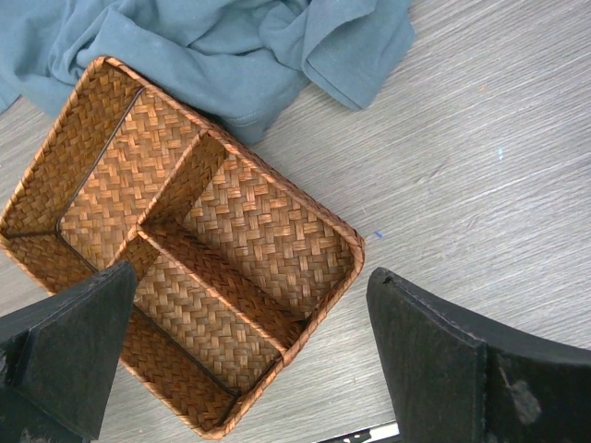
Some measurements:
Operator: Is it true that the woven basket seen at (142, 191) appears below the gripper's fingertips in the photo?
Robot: no
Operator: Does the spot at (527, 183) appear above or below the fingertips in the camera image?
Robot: above
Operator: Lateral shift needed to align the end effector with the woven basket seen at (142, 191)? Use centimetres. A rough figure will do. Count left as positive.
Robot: 11
